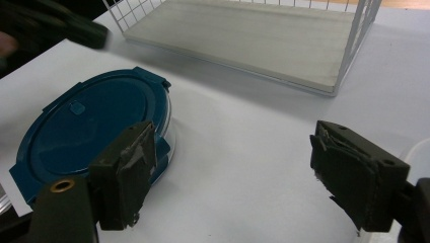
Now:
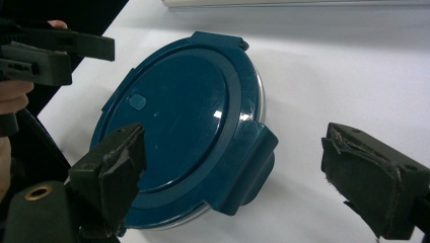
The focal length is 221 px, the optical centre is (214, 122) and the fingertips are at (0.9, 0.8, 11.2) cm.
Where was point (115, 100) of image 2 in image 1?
[57, 104]
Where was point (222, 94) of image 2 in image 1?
[142, 113]
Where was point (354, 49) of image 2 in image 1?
[244, 101]
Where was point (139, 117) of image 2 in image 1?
[75, 120]
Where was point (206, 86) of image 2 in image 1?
[132, 106]
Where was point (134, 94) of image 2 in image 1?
[76, 102]
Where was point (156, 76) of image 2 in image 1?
[98, 92]
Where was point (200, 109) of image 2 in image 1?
[124, 121]
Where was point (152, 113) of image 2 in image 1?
[87, 119]
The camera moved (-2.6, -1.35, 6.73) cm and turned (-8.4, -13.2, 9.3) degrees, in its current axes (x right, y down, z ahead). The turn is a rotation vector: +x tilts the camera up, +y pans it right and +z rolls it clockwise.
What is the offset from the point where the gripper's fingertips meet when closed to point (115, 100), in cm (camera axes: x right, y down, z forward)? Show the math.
Match in image 1: (57, 104)
Lens distortion: small
With the camera's turn undone = (57, 104) rotated by (8.4, 13.2, -9.3) degrees = (119, 94)
Shift in y = 94 - 100 = -6 px, too small to triangulate
Estimated depth ≈ 18.9 cm
Right of the camera = (x - centre x) * depth / focal length = (115 - 214) * 18.9 / 221 = -8.5 cm
Down from the camera = (y - centre y) * depth / focal length = (100 - 122) * 18.9 / 221 = -1.9 cm
From the fingertips = (right, down, depth) - fingertips = (-8.5, -1.9, 18.9) - (0.9, 0.8, 11.2) = (-9.4, -2.7, 7.7) cm
Between the fingers? no
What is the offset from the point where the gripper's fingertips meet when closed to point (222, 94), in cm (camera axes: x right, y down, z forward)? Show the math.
Match in image 1: (142, 113)
Lens distortion: small
With the camera's turn undone = (142, 113) rotated by (8.4, 13.2, -9.3) degrees = (192, 89)
Shift in x = 192 - 222 = -30 px
Pixels from centre = 192 - 214 = -22 px
Depth = (focal length * move right - pixels from centre * move ahead) / shift = (221 * (-2.6) - (-22) * 6.73) / (-30) = (-574.6 - (-148.06)) / (-30) = -426.54 / (-30) = 14.2 cm
Right of the camera = (x - centre x) * depth / focal length = (222 - 214) * 14.2 / 221 = 0.5 cm
Down from the camera = (y - centre y) * depth / focal length = (94 - 122) * 14.2 / 221 = -1.8 cm
From the fingertips = (right, down, depth) - fingertips = (0.5, -1.8, 14.2) - (0.9, 0.8, 11.2) = (-0.4, -2.6, 3.0) cm
Between the fingers? no
